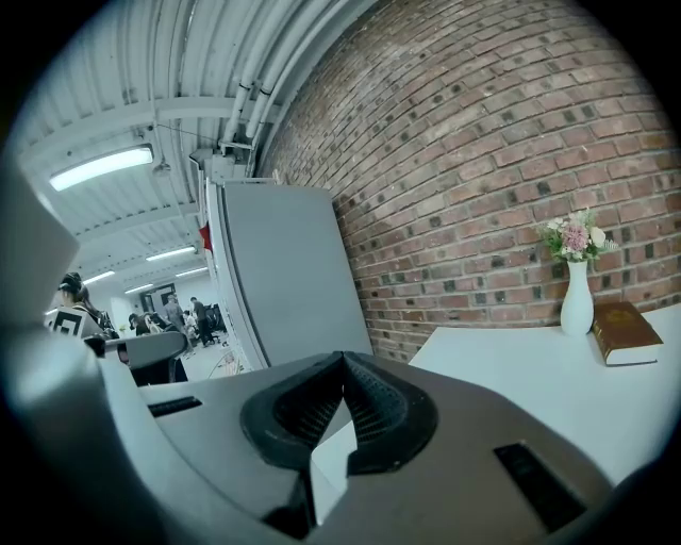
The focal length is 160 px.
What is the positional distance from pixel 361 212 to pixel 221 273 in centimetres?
65.3

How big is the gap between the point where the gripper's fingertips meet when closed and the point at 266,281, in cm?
51.0

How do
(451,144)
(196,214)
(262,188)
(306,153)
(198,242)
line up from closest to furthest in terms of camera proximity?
(451,144) < (262,188) < (306,153) < (196,214) < (198,242)

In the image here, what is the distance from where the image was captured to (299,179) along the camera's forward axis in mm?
1114

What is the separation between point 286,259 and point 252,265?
0.436ft

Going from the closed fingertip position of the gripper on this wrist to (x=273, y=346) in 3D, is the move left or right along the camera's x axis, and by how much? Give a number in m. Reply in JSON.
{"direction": "left", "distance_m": 0.231}

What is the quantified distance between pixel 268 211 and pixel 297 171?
775 mm

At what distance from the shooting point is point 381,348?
876mm

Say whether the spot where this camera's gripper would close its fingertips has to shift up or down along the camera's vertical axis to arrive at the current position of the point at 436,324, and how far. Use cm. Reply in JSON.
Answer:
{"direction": "down", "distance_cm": 15.4}

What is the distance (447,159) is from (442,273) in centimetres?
40.9

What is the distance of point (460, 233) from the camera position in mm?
465

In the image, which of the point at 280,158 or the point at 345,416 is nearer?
the point at 345,416

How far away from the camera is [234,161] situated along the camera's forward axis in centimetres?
148.1

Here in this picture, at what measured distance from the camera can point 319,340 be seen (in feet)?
2.109

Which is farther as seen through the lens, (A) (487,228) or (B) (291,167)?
(B) (291,167)

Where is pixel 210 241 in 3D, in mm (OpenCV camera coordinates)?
(-596, -153, 604)

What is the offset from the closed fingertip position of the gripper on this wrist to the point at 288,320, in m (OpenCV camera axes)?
(-0.189, 0.120, 0.466)

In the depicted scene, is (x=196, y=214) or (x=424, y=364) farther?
(x=196, y=214)

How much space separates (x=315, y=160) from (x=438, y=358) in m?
1.237

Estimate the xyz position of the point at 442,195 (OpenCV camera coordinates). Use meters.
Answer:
(0.353, -0.278, 0.475)

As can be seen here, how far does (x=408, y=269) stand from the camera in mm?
651

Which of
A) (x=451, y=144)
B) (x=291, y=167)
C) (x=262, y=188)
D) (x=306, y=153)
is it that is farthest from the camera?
(x=291, y=167)

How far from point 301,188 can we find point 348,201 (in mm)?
253

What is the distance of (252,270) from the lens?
519mm

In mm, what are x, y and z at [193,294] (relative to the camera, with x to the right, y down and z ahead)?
(-4319, 571, 3692)

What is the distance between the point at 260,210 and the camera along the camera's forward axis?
22.14 inches

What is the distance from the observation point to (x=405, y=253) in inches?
25.26
